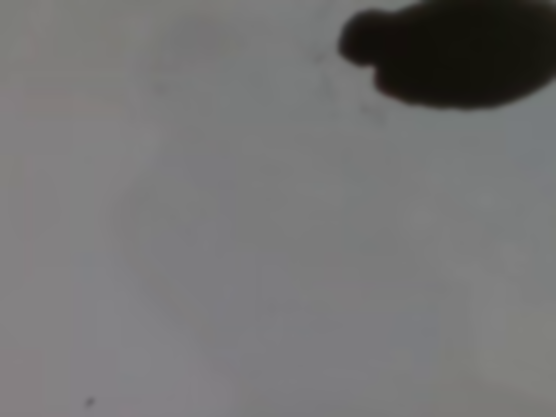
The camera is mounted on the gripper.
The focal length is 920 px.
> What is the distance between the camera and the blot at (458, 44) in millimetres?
310 mm
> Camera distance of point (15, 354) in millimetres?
314 mm
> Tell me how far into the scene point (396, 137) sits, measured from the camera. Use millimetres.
304 mm
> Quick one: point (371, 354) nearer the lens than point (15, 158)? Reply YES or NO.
YES
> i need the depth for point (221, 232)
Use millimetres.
310 mm
